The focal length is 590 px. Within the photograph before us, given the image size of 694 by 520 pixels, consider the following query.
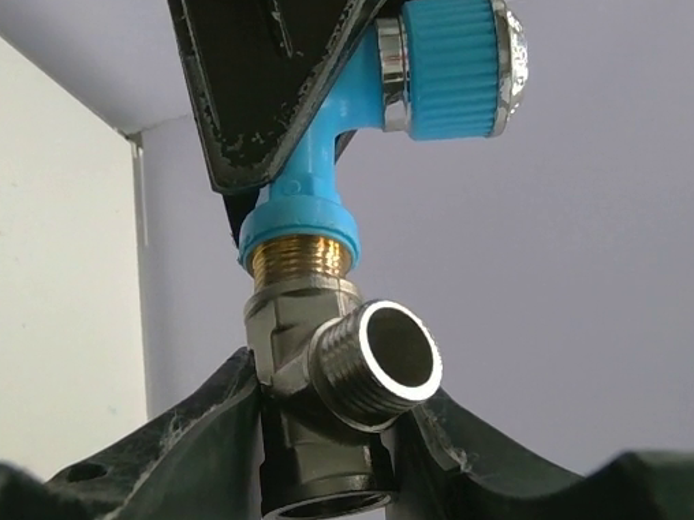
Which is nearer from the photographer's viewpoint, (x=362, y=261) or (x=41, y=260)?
(x=41, y=260)

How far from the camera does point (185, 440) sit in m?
0.08

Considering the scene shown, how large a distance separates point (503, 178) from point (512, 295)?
0.16 meters

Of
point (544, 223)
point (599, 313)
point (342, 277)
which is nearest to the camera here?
point (342, 277)

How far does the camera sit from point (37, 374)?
62.4 cm

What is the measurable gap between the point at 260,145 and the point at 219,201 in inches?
32.36

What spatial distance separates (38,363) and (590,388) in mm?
608

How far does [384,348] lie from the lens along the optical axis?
0.316 ft

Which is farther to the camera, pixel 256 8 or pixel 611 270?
pixel 611 270

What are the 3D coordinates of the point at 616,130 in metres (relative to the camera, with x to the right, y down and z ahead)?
(0.337, -0.162, 0.746)

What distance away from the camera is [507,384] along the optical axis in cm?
68.6

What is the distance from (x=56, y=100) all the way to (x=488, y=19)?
0.80 metres

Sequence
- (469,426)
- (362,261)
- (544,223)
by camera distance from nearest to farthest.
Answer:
(469,426) → (544,223) → (362,261)

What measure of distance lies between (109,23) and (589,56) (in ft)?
2.13

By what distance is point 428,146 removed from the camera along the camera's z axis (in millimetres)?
837

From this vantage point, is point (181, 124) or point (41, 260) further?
point (181, 124)

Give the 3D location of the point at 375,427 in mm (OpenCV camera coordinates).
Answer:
(4, 25, 88)

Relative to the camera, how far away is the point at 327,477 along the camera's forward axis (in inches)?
3.92

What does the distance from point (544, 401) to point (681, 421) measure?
0.445 feet

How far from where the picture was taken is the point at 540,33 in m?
0.84

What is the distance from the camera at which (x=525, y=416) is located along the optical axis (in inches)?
26.23

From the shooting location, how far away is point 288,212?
0.13 m

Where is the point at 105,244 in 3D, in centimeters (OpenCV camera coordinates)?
(-33.7, -2.1, 81.6)
